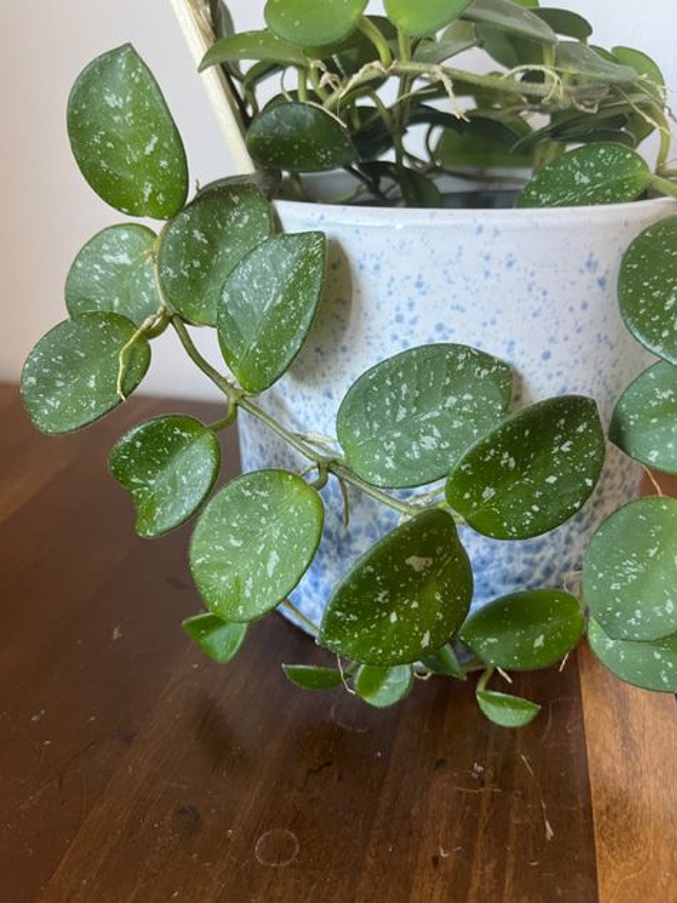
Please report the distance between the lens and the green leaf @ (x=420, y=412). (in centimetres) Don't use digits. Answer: thirty-eight centimetres
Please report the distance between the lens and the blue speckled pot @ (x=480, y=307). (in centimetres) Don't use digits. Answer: thirty-nine centimetres
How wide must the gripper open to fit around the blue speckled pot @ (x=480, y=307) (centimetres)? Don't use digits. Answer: fourteen centimetres
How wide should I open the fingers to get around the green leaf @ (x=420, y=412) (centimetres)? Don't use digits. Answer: four centimetres
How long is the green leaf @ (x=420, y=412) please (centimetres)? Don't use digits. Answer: six centimetres
